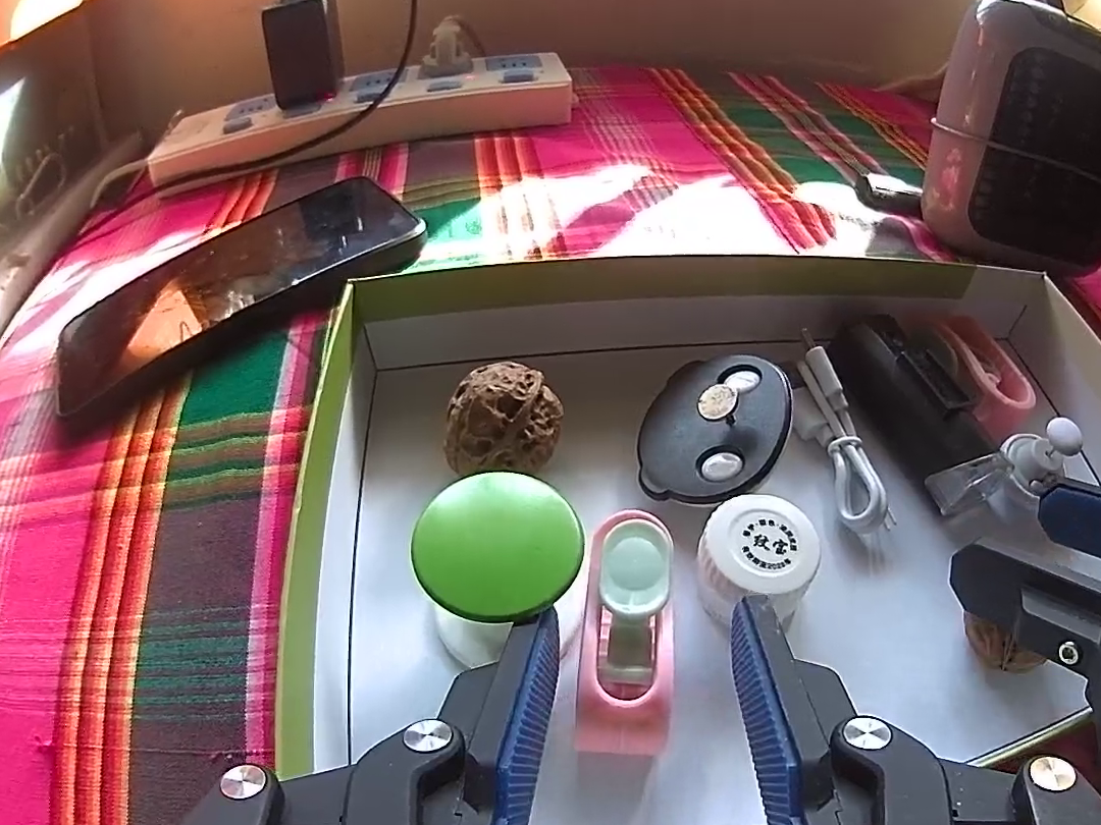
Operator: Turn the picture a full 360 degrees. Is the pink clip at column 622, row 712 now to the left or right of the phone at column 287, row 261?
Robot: right
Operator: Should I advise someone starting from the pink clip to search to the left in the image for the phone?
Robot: yes
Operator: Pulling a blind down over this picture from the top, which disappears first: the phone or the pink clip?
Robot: the phone
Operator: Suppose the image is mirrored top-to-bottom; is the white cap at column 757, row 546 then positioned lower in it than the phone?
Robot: no
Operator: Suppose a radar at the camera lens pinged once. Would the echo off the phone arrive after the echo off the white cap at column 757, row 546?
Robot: yes
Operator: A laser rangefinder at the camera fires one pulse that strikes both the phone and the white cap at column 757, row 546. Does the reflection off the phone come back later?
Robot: yes
